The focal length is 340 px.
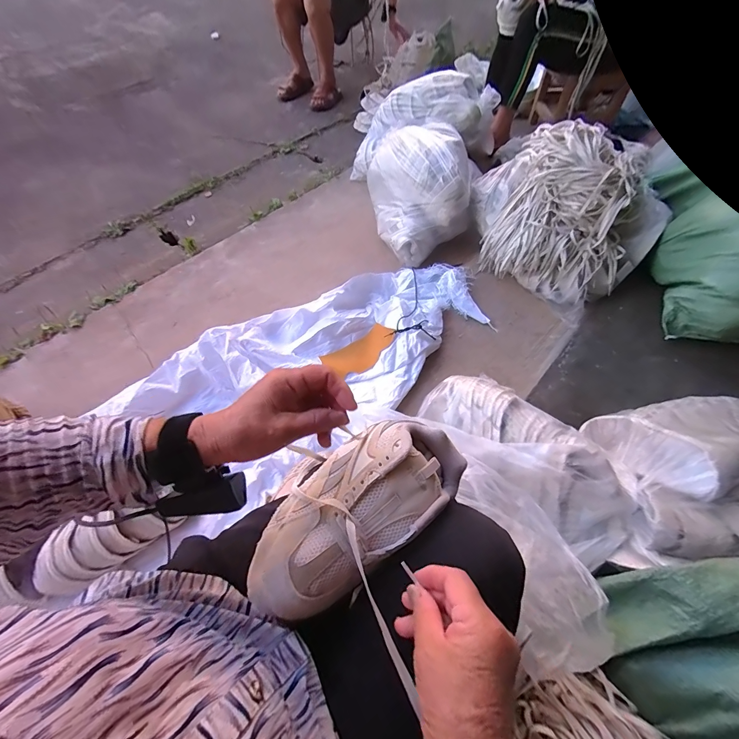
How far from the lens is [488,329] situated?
1.01 metres

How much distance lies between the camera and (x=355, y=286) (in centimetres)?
105.9

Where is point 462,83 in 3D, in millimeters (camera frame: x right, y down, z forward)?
(339, -1045, 1244)

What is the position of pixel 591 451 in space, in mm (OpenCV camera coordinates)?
(397, 146, 608)

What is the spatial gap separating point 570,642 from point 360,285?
3.045 ft

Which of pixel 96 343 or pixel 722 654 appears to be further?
pixel 96 343

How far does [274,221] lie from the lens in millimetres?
1406

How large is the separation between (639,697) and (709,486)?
324 mm

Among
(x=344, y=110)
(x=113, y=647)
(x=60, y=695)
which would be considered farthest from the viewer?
(x=344, y=110)

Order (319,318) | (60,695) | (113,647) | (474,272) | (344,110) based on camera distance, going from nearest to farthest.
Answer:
(60,695)
(113,647)
(319,318)
(474,272)
(344,110)

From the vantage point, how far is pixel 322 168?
1745mm

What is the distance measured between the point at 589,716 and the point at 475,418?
1.502 ft

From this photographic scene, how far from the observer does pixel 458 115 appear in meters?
1.23

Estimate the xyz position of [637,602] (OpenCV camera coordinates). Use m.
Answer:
(0.400, 0.348, 0.509)

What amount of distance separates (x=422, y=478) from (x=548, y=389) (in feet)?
2.18

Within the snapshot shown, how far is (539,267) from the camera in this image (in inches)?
39.57

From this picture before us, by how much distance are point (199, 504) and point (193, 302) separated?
997 millimetres

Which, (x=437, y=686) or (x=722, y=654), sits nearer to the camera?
(x=437, y=686)

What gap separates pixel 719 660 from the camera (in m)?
0.44

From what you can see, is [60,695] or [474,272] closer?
[60,695]

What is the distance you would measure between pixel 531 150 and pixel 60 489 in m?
1.35

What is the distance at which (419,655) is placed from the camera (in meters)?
0.24

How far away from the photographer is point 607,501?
22.79 inches
